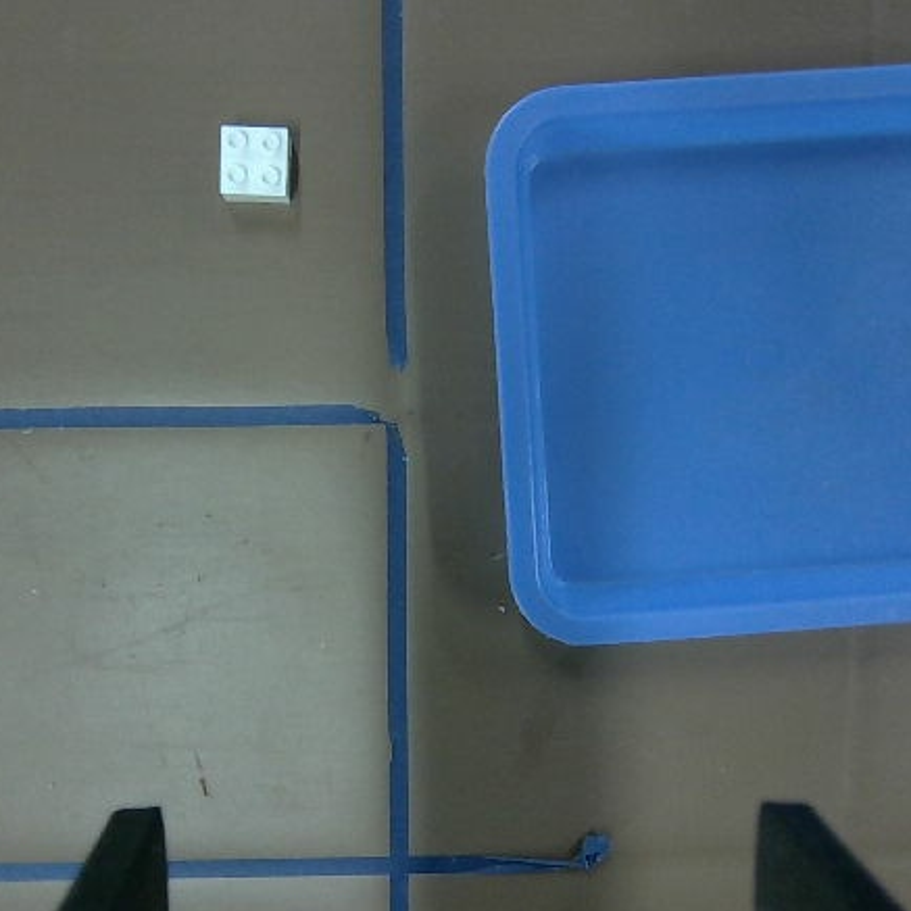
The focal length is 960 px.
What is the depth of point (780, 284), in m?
0.488
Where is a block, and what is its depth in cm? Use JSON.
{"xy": [257, 167], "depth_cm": 47.3}
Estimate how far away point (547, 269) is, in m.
0.486
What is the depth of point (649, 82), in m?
0.448
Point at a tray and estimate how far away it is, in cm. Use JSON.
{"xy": [511, 382], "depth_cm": 46.1}
